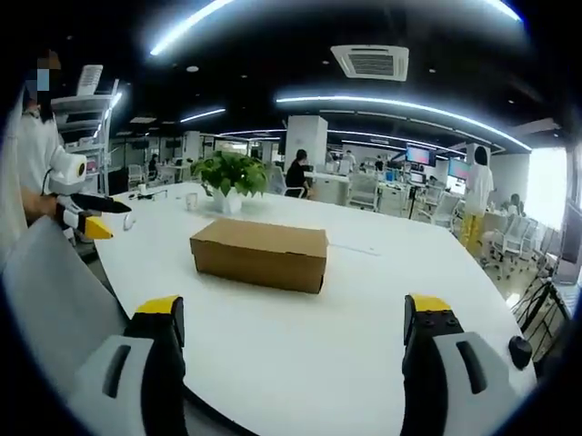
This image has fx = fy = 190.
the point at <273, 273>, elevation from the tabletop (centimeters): 4
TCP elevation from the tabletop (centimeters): 18
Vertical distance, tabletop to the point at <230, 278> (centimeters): 0
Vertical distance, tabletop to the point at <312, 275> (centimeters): 5
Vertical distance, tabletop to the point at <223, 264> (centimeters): 4
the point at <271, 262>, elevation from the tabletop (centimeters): 7
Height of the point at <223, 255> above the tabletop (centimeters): 6
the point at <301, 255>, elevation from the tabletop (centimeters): 9
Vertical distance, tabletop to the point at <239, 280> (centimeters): 0
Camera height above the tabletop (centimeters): 26
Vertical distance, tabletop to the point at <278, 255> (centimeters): 8
